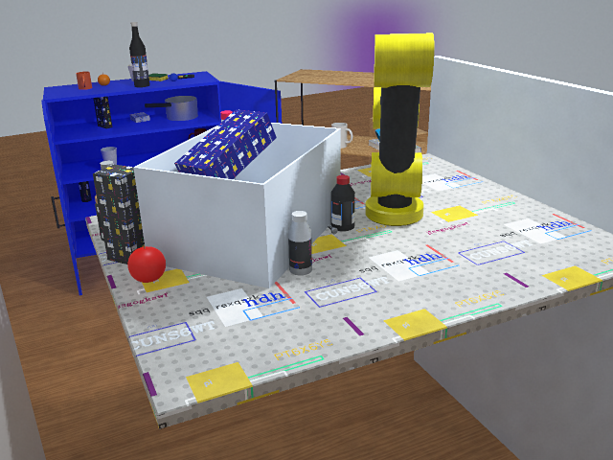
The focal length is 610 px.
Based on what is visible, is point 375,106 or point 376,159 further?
point 375,106

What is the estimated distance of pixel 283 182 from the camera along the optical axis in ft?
3.97

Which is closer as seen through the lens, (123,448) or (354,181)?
(354,181)

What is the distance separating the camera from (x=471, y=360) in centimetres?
199.6

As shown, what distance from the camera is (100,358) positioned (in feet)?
7.70

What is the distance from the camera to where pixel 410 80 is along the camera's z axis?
4.180 feet

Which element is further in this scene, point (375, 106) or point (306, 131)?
point (375, 106)

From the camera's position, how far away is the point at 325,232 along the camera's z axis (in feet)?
4.77

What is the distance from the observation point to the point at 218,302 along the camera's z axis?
1.18 m

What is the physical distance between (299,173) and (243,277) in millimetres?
242

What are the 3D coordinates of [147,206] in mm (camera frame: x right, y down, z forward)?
(-333, -49, 1266)

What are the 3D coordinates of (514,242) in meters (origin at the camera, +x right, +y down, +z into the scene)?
(0.459, 0.028, 1.386)

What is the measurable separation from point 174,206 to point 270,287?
254 mm

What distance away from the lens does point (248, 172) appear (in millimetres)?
1609

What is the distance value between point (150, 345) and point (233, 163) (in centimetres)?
44.6

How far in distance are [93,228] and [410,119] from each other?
806 millimetres

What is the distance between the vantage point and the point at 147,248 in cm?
123.3
